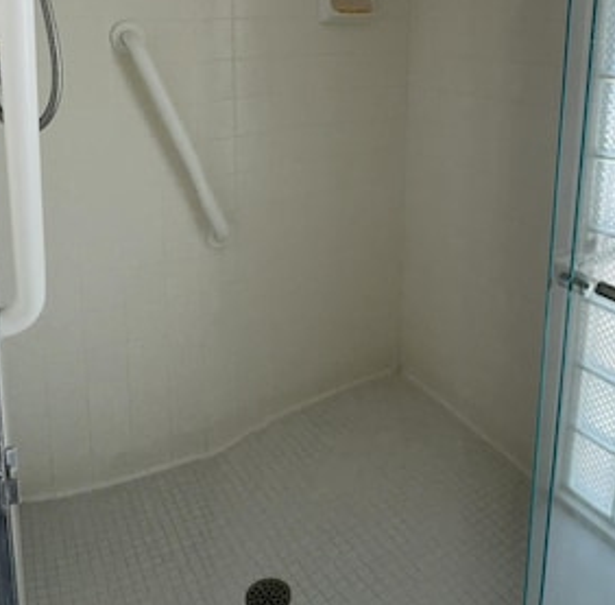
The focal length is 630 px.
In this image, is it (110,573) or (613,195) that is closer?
(613,195)

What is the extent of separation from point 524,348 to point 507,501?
1.37 ft

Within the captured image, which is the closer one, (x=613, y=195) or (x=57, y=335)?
(x=613, y=195)

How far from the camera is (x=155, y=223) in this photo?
1823 millimetres

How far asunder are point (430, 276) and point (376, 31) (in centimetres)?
87

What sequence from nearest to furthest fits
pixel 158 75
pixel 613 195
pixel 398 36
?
pixel 613 195, pixel 158 75, pixel 398 36

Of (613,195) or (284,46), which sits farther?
(284,46)

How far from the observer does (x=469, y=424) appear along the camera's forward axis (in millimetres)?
2174

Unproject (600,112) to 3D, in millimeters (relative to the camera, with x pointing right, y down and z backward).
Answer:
(403, -259, -782)

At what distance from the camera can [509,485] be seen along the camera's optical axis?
193 cm

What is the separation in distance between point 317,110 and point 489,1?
2.09 ft

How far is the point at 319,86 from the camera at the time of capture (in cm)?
192

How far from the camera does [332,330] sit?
2289mm

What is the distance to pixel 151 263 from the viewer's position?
73.1 inches

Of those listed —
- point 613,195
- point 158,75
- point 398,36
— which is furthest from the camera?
point 398,36

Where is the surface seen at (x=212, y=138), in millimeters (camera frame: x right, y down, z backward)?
(-269, -489, -1809)

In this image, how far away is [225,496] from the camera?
1.96 m

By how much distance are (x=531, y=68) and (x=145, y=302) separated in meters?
1.26

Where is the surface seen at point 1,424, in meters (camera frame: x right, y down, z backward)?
(-0.26, 0.09, -0.62)

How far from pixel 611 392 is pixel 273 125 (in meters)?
1.24

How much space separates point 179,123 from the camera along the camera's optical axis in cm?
170

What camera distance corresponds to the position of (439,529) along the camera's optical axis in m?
1.81

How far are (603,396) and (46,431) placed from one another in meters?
1.46
